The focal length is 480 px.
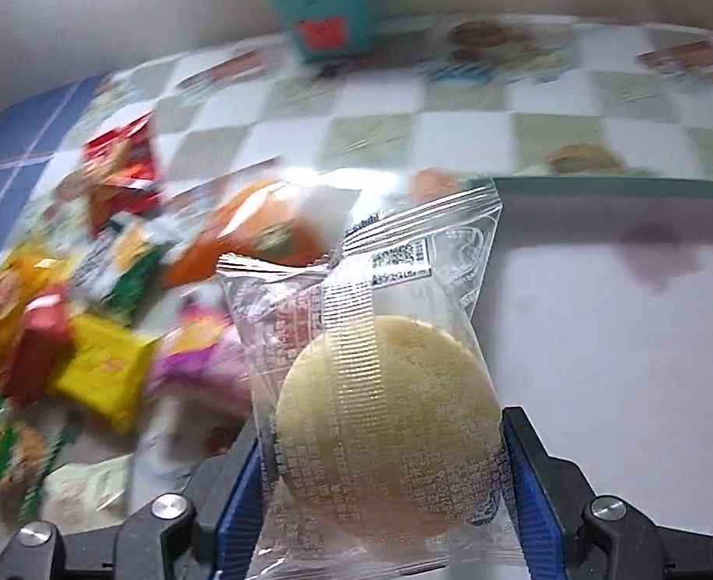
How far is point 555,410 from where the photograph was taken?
0.208 m

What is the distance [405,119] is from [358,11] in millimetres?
114

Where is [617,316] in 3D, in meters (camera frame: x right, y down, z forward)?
(0.135, 0.014, 0.223)

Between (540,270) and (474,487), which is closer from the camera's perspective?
(474,487)

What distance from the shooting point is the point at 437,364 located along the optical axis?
9.9 centimetres

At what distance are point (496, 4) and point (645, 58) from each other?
0.148 metres

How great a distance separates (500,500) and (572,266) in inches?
6.93

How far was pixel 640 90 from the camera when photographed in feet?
1.000

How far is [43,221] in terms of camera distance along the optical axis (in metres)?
0.377

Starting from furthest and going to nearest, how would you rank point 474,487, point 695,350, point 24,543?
1. point 695,350
2. point 474,487
3. point 24,543

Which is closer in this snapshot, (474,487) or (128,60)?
(474,487)

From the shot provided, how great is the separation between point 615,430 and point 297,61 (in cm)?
39.5

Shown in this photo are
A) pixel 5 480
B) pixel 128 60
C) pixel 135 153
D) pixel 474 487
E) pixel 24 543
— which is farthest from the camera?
pixel 128 60

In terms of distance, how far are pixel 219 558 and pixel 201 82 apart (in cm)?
46.2

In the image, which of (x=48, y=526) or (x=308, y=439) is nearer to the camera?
(x=48, y=526)

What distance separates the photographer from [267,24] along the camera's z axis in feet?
1.444

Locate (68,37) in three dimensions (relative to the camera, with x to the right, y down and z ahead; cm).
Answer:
(-37.0, -31.7, 46.4)

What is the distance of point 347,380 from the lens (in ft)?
0.322

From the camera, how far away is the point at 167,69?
459 millimetres

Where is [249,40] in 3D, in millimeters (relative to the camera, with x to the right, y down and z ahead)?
(-116, -264, 451)

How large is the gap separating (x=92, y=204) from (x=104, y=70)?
11.86 inches

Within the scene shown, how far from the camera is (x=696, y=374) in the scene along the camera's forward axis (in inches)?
7.73

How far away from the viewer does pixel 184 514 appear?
72 mm
